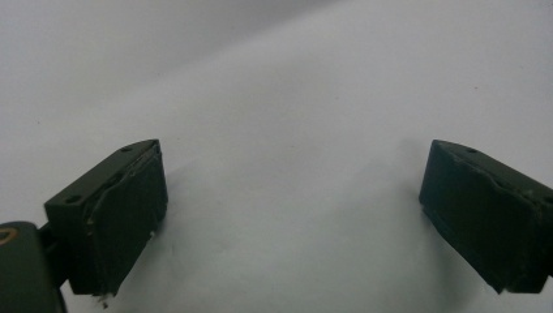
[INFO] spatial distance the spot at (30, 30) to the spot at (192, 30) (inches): 3.0
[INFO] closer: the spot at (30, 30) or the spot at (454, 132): spot at (454, 132)
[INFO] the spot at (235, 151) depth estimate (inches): 4.3
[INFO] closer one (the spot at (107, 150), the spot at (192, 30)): spot at (107, 150)
